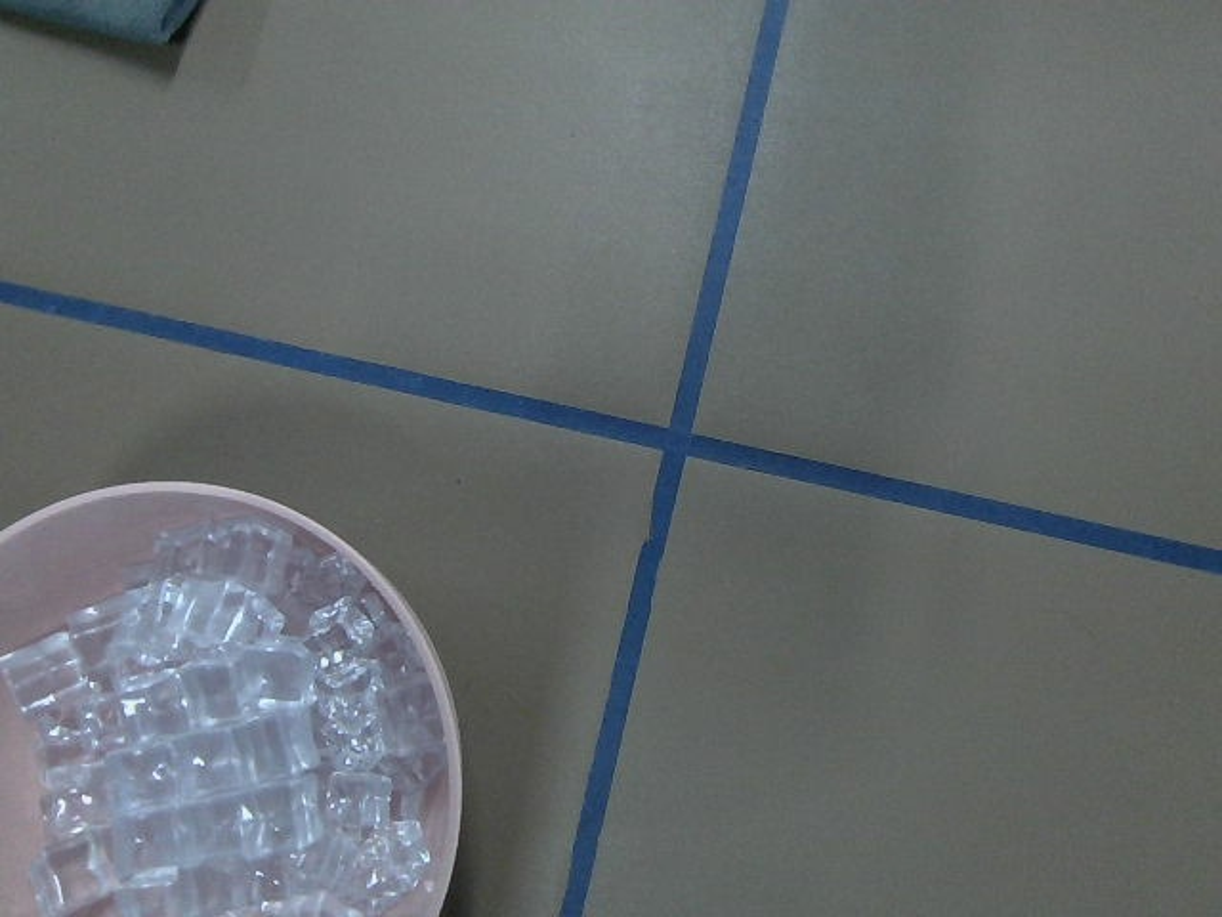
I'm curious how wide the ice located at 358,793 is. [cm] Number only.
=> 2.2
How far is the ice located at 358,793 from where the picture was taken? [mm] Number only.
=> 325
